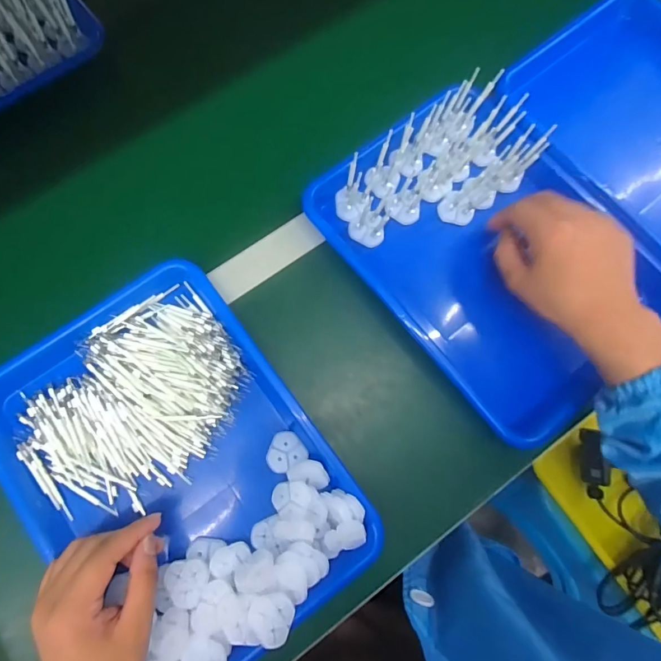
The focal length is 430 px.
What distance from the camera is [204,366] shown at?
15.44 inches

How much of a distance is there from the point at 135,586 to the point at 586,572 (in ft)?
2.06

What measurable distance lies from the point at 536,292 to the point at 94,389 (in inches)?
16.25

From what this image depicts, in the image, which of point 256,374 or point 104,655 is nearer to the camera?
point 104,655

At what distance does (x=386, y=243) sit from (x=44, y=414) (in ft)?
1.23

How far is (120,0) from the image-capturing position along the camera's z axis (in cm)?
61.3

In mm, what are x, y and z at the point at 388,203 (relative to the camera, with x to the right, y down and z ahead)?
(57, -133, 465)

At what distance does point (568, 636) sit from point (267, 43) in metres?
0.86

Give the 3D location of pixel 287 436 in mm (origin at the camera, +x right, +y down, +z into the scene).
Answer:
(-44, 101, 405)

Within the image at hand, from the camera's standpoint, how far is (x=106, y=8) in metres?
0.60

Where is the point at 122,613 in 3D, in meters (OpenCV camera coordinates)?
(-0.150, 0.204, 0.293)

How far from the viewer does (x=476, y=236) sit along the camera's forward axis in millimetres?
488

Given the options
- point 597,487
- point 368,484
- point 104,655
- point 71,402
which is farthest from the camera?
point 597,487

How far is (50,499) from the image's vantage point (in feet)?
1.17

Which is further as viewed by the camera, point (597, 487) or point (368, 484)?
point (597, 487)

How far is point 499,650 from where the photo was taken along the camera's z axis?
0.962 ft

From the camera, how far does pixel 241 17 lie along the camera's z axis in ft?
2.29

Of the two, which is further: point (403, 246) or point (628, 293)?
point (403, 246)

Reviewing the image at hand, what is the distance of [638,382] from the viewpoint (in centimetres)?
37.3

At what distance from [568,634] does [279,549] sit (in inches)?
8.61

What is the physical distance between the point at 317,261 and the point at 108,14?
53.4 cm

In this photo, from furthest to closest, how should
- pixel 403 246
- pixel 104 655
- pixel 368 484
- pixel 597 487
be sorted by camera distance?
pixel 597 487 > pixel 403 246 > pixel 368 484 > pixel 104 655

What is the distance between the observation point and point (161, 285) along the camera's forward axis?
0.41 meters
